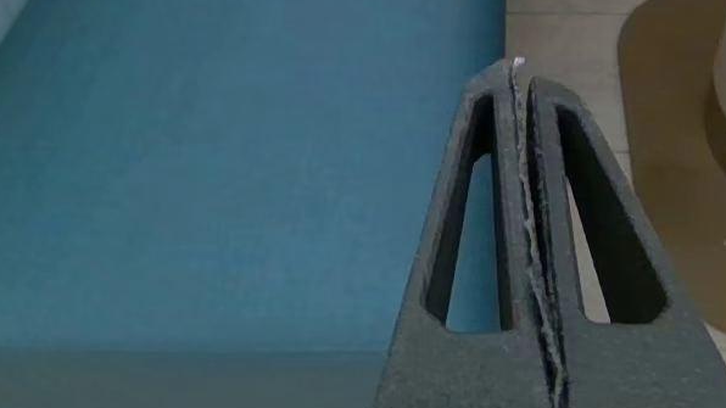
Give me the range from the camera to pixel (x=22, y=16). Answer in cm.
Answer: 78.9 centimeters
Of pixel (x=590, y=70) and pixel (x=356, y=22), is the latter farther from the camera?
Answer: Nope
Has pixel (x=51, y=392) got more than 100 centimeters of space between it and the camera?
Answer: Nope
Straight-line distance, pixel (x=356, y=22) to pixel (x=51, y=392) (cm)?
Answer: 39.9 centimeters
Pixel (x=339, y=16): how much farther than pixel (x=300, y=378) (cm)?
Answer: 17.5 centimeters
For this image, determine the depth of pixel (x=27, y=172). Answer in cm.
Answer: 66.2 centimeters
How far from pixel (x=590, y=70) is pixel (x=300, y=378) (cm)?
Answer: 92.6 centimeters
